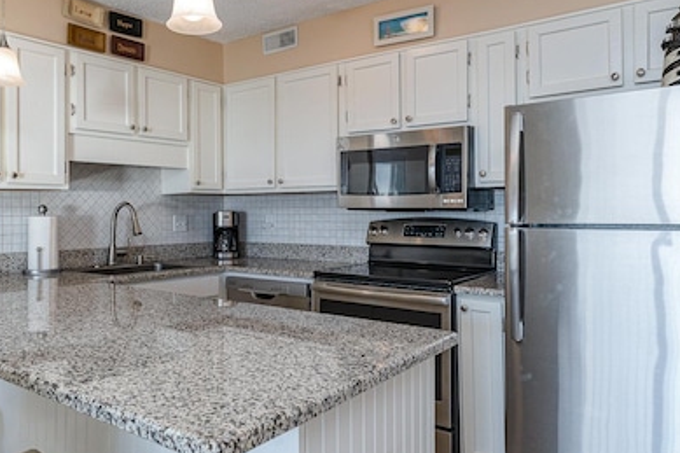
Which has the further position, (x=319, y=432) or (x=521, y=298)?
(x=521, y=298)

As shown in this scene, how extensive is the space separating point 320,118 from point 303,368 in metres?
2.43

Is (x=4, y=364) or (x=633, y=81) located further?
(x=633, y=81)

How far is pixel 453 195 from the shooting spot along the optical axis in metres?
2.80

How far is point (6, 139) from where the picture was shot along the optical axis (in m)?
2.45

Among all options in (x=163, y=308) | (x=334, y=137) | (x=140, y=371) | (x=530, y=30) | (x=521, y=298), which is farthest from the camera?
(x=334, y=137)

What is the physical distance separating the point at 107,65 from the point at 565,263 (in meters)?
2.47

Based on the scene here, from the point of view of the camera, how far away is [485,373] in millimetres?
2515

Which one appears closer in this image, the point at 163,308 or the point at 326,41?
the point at 163,308

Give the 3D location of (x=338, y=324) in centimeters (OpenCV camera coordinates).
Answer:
(-1, 26, 148)

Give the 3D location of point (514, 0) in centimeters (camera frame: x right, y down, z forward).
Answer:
(82, -108, 271)

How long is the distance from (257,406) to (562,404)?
1692mm

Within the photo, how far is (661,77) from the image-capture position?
236 centimetres

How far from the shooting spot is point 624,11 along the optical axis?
8.06 feet

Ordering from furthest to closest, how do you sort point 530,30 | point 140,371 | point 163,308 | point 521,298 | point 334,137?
point 334,137
point 530,30
point 521,298
point 163,308
point 140,371

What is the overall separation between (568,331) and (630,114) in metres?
0.81

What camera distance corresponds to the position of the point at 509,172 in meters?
2.28

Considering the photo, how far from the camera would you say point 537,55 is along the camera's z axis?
8.69 feet

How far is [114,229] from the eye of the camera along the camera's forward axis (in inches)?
126

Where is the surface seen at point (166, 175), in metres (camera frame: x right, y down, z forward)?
(-1.15, -0.34, 3.53)

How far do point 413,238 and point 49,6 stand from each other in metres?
2.28

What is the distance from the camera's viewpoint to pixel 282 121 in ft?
11.3

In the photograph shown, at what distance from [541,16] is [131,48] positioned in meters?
2.16
